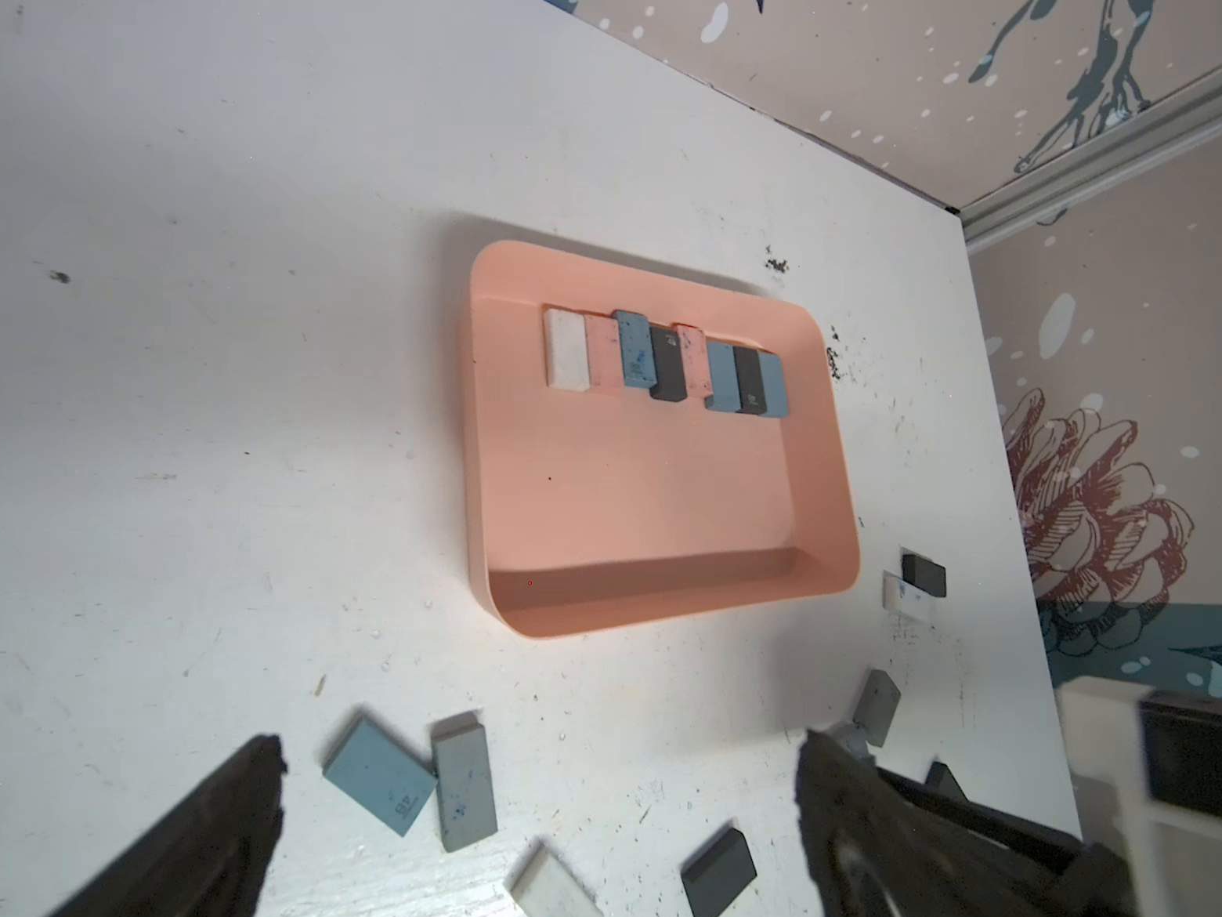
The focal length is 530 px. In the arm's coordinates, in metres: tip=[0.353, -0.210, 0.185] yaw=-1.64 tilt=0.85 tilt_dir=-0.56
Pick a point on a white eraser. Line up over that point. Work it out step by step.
White eraser: at (555, 897)
Going straight down, the gripper lands at: (358, 670)
Offset right in the image ≈ 0.097 m
Offset up in the image ≈ -0.099 m
Image right, in the arm's axes = (cos(yaw), sin(yaw)) = (cos(-1.64), sin(-1.64)) = (-0.069, -0.998)
Image up, in the arm's axes = (-sin(yaw), cos(yaw)) = (0.998, -0.069)
Move = offset right * image right + offset up * image up = 0.097 * (-0.069, -0.998) + (-0.099) * (0.998, -0.069) = (-0.105, -0.090) m
Target = tip + move = (0.353, -0.210) + (-0.105, -0.090) = (0.248, -0.300) m
Distance to move = sqrt((-0.105)^2 + (-0.090)^2) = 0.138 m
Lined up before moving (within 0.02 m)? 0.138 >= 0.02, so no
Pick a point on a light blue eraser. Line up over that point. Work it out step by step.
Light blue eraser: at (379, 773)
Going straight down, the gripper lands at: (358, 670)
Offset right in the image ≈ 0.010 m
Offset up in the image ≈ -0.038 m
Image right, in the arm's axes = (cos(yaw), sin(yaw)) = (cos(-1.64), sin(-1.64)) = (-0.069, -0.998)
Image up, in the arm's axes = (-sin(yaw), cos(yaw)) = (0.998, -0.069)
Move = offset right * image right + offset up * image up = 0.010 * (-0.069, -0.998) + (-0.038) * (0.998, -0.069) = (-0.039, -0.007) m
Target = tip + move = (0.353, -0.210) + (-0.039, -0.007) = (0.314, -0.217) m
Distance to move = sqrt((-0.039)^2 + (-0.007)^2) = 0.040 m
Lined up before moving (within 0.02 m)? 0.040 >= 0.02, so no
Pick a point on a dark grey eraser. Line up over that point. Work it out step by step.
Dark grey eraser: at (719, 875)
Going straight down, the gripper lands at: (358, 670)
Offset right in the image ≈ 0.201 m
Offset up in the image ≈ -0.109 m
Image right, in the arm's axes = (cos(yaw), sin(yaw)) = (cos(-1.64), sin(-1.64)) = (-0.069, -0.998)
Image up, in the arm's axes = (-sin(yaw), cos(yaw)) = (0.998, -0.069)
Move = offset right * image right + offset up * image up = 0.201 * (-0.069, -0.998) + (-0.109) * (0.998, -0.069) = (-0.123, -0.193) m
Target = tip + move = (0.353, -0.210) + (-0.123, -0.193) = (0.230, -0.403) m
Distance to move = sqrt((-0.123)^2 + (-0.193)^2) = 0.229 m
Lined up before moving (within 0.02 m)? 0.229 >= 0.02, so no
